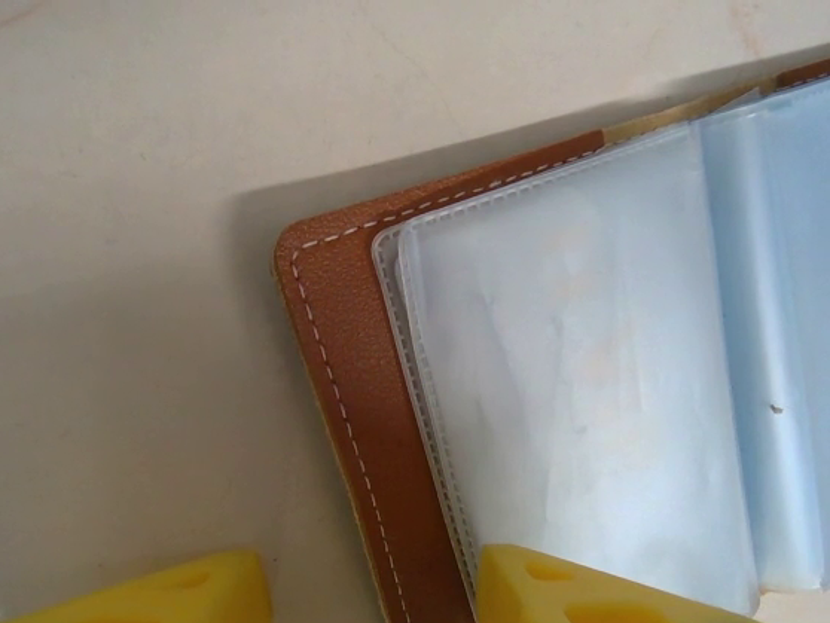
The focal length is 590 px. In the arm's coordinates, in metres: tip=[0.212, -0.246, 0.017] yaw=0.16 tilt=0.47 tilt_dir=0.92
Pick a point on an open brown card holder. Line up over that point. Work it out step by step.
Open brown card holder: pixel (354, 372)
Spot straight below the gripper: (364, 573)
Offset right in the picture ≈ -0.002 m
Offset up in the picture ≈ 0.033 m
Picture right, in the arm's axes = (cos(yaw), sin(yaw)) = (cos(0.16), sin(0.16)) = (0.987, 0.159)
Picture up, in the arm's axes = (-sin(yaw), cos(yaw)) = (-0.159, 0.987)
Move = offset right * picture right + offset up * picture up = -0.002 * (0.987, 0.159) + 0.033 * (-0.159, 0.987) = (-0.007, 0.032) m
Goal = tip + move = (0.212, -0.246) + (-0.007, 0.032) = (0.205, -0.214) m
Distance to move = sqrt((-0.007)^2 + 0.032^2) = 0.033 m
Lined up before moving (within 0.02 m)? 0.033 >= 0.02, so no
